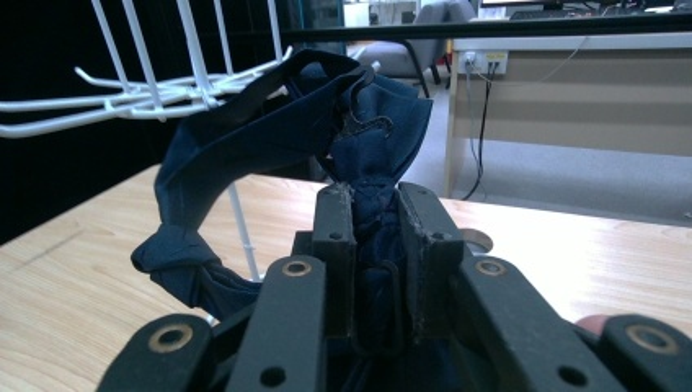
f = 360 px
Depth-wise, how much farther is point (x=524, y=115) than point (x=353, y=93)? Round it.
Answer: 119 cm
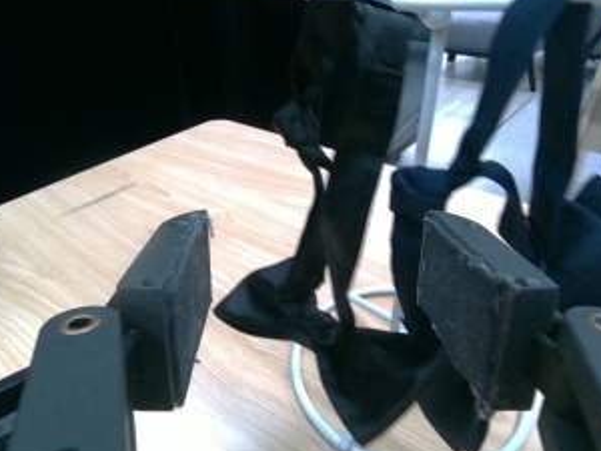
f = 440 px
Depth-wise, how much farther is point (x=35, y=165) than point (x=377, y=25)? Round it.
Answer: 93 cm
